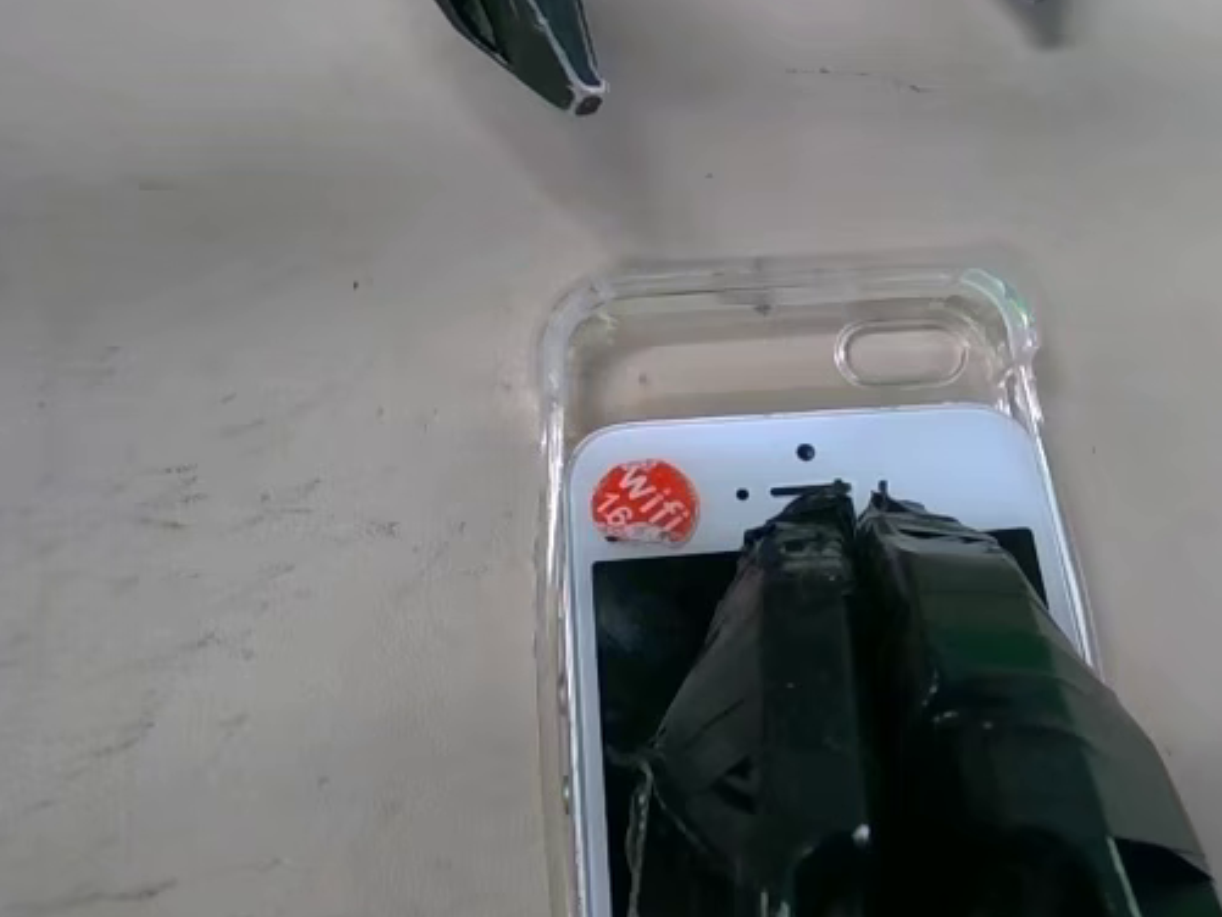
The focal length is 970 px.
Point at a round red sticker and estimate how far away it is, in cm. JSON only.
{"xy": [642, 503], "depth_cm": 10.3}
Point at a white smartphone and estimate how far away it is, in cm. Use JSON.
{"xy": [962, 467], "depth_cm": 10.9}
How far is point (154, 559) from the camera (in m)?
0.10
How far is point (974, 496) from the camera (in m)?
0.11
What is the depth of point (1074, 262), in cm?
12.4
